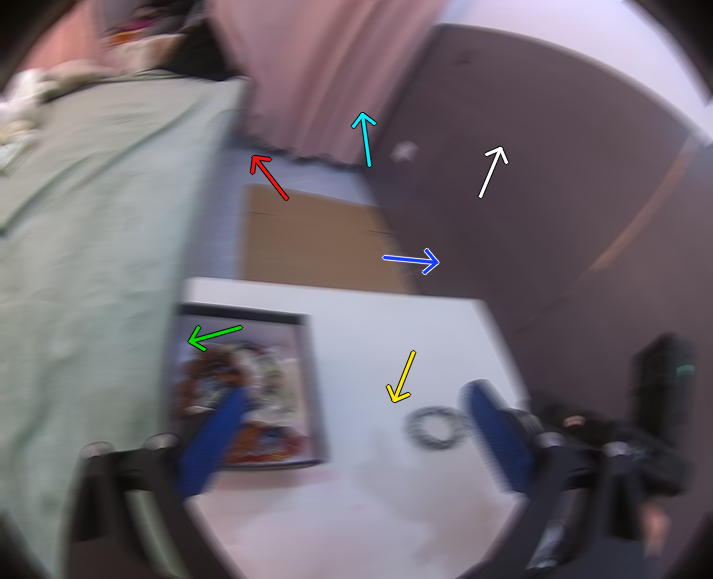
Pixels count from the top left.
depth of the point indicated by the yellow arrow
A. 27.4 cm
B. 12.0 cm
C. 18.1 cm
A
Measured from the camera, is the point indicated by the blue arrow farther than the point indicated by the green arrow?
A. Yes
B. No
A
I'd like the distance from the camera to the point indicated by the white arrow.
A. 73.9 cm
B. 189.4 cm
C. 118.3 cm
A
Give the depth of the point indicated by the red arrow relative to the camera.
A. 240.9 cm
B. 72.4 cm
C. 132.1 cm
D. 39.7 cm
C
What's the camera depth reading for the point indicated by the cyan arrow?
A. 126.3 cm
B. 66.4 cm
A
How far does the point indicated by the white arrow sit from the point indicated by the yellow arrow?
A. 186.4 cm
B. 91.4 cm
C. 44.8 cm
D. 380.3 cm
B
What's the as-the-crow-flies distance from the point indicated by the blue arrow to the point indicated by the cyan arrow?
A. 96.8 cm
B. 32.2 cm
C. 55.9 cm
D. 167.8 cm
A
